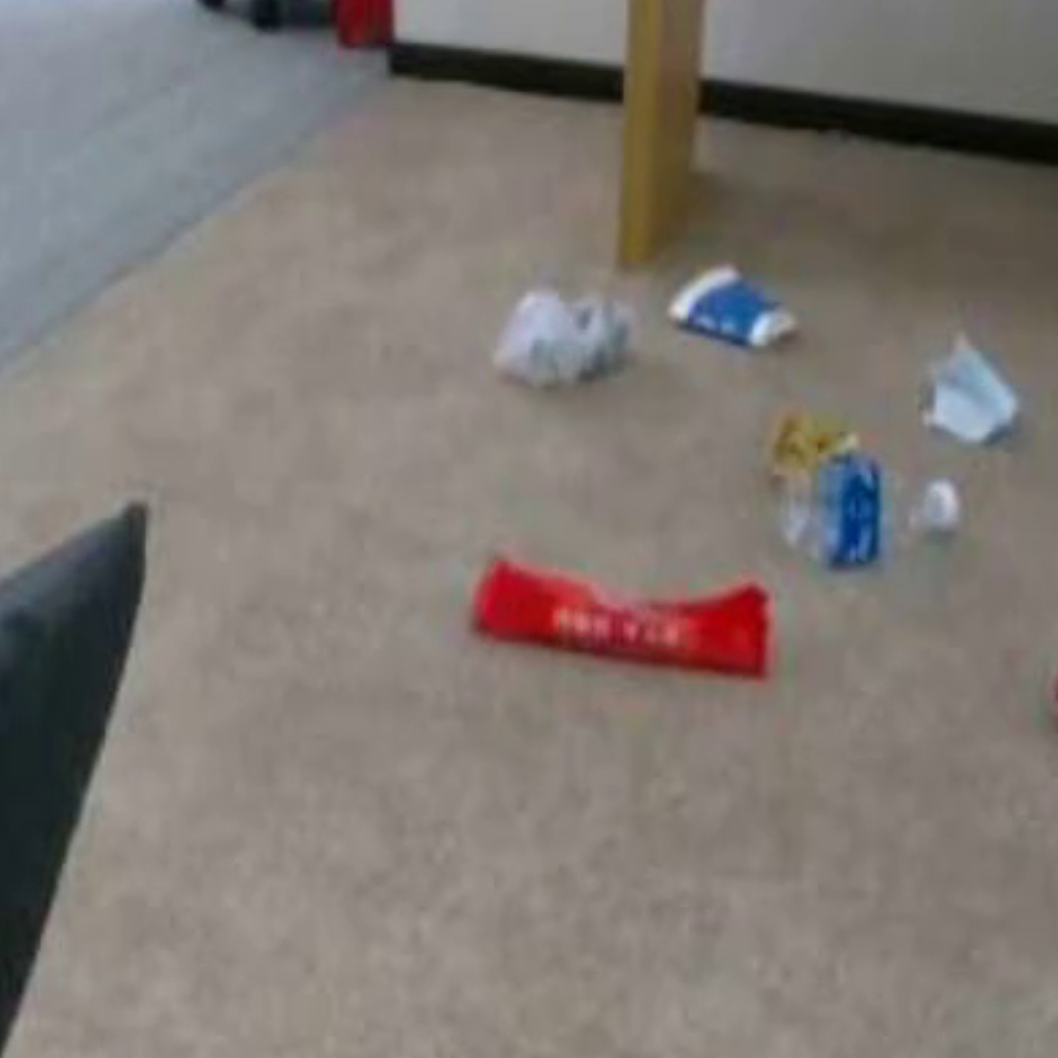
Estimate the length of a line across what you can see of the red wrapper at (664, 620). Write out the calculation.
True size ≈ 23.2 cm
Endpoints: (473, 600), (768, 632)
Size in pixels = √((768 - 473)² + (632 - 600)²) = 297 px
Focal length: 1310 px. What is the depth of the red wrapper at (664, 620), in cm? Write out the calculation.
Distance = focal length × true size / size in pixels = 1310 × 23.2 / 297 = 102.3 cm
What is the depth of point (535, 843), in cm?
87.5
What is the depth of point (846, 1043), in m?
0.76
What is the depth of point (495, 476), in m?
1.24
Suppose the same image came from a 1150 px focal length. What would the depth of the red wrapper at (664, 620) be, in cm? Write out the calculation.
Distance = focal length × true size / size in pixels = 1150 × 23.2 / 297 = 89.8 cm
